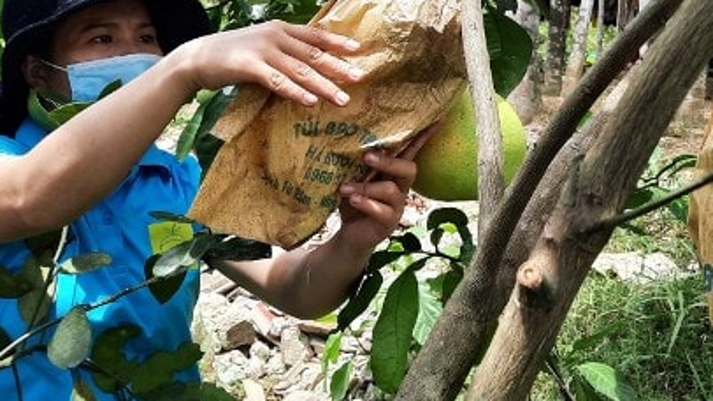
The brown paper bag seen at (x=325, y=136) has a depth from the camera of 862 mm.
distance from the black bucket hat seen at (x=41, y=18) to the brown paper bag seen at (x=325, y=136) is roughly 618 mm
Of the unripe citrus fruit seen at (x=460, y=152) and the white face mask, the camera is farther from the white face mask.
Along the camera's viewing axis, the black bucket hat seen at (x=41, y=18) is 1341 mm out.
